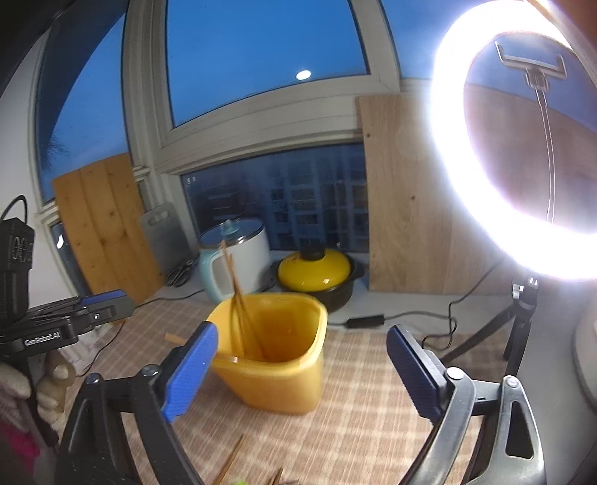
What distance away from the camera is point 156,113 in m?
0.51

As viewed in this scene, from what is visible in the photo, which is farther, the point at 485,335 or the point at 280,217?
the point at 280,217

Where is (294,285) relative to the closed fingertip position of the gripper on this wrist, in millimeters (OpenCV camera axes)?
(-13, 13, 291)

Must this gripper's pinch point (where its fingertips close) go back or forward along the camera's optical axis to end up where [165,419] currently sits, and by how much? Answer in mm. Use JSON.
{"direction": "back", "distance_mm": 81}

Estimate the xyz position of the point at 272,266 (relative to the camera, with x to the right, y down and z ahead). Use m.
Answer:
(-0.060, 0.018, 0.497)

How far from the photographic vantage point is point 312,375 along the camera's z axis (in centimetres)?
22.2

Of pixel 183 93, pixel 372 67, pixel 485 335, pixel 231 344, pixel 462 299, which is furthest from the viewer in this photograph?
pixel 183 93

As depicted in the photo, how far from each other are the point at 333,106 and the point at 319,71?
10.8 centimetres

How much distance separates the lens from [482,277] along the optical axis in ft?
1.25

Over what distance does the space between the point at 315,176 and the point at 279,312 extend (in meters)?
0.37

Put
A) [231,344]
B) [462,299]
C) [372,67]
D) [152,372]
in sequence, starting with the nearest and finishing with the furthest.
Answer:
[152,372], [231,344], [372,67], [462,299]

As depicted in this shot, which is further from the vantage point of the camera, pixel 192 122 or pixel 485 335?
pixel 192 122

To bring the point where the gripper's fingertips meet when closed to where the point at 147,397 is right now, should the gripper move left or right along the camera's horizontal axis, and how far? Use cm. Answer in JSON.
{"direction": "left", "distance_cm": 5.3}

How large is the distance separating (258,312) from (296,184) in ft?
1.24

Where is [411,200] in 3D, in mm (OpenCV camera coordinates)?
(210, -111, 391)

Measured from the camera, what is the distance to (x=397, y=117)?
33.7 cm

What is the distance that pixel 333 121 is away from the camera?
40.4cm

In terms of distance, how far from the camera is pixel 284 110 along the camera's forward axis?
42.1 centimetres

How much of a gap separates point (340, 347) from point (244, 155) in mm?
500

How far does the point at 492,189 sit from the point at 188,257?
2.762 feet

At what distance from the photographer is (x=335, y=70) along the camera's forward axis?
0.37 meters

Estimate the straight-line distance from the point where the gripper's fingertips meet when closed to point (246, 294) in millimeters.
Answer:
185

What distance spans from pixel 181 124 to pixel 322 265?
0.60 metres

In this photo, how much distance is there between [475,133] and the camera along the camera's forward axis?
0.468ft

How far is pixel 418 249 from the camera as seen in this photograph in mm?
420

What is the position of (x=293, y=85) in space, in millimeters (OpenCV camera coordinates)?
(-15, -378, 396)

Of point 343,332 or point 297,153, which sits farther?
point 297,153
